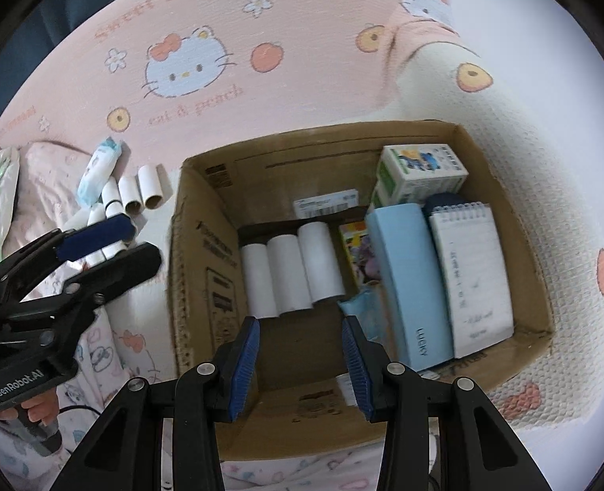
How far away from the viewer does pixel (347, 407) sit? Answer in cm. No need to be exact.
15
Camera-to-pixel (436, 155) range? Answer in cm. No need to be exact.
21
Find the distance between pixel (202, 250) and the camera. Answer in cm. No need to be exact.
20
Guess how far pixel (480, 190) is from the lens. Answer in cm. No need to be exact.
19
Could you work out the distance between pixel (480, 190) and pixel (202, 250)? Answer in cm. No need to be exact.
27
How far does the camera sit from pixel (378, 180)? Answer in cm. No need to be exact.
25
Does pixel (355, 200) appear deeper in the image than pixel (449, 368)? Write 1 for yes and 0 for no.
1
